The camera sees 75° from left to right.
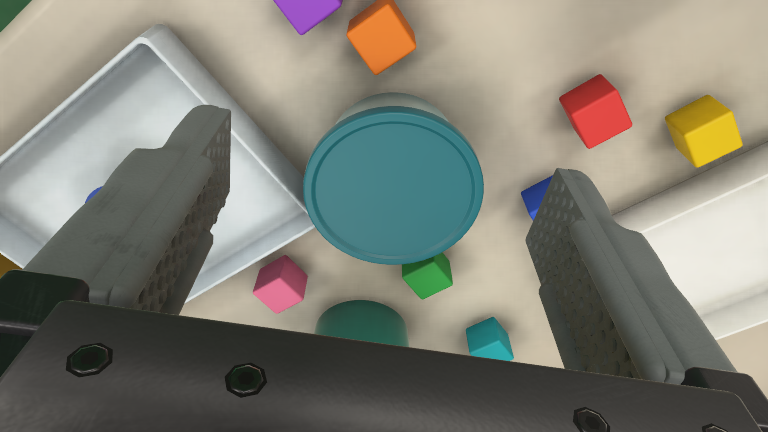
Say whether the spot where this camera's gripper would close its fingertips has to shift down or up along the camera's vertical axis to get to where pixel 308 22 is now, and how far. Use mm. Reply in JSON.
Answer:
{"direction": "up", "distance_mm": 89}

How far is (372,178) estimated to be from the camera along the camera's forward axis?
287 millimetres

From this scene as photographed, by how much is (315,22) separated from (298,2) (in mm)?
13

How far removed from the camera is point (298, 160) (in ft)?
1.118

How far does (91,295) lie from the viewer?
79 millimetres

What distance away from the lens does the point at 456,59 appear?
301 millimetres

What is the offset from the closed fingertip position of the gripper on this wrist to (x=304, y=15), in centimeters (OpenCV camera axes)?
(-4.3, -9.2, 10.7)

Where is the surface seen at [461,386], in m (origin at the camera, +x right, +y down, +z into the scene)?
(0.010, 0.022, 0.065)

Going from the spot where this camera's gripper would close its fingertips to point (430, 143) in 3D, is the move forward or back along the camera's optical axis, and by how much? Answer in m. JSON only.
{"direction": "forward", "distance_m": 0.121}

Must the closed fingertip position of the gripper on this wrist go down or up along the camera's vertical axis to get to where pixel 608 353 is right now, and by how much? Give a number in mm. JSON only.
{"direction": "down", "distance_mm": 40}

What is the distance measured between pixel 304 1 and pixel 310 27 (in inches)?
0.51

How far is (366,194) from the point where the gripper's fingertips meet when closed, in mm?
141

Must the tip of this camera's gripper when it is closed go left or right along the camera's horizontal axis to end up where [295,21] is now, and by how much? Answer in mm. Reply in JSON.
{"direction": "left", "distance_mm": 48}

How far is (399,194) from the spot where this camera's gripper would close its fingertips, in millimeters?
140

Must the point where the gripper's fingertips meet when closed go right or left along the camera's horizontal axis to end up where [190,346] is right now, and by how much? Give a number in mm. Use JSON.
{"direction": "left", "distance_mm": 25}

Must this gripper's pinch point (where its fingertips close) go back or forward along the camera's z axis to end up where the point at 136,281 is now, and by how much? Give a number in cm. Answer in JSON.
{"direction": "back", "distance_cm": 6.9}

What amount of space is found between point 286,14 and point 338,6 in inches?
1.07

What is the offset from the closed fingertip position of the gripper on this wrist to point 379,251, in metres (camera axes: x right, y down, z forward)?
(-0.005, 0.033, 0.165)

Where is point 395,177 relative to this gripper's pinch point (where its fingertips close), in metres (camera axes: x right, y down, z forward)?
(0.005, -0.011, 0.133)

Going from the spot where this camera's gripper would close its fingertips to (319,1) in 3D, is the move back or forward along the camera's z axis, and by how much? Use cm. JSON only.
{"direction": "forward", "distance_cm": 10.3}
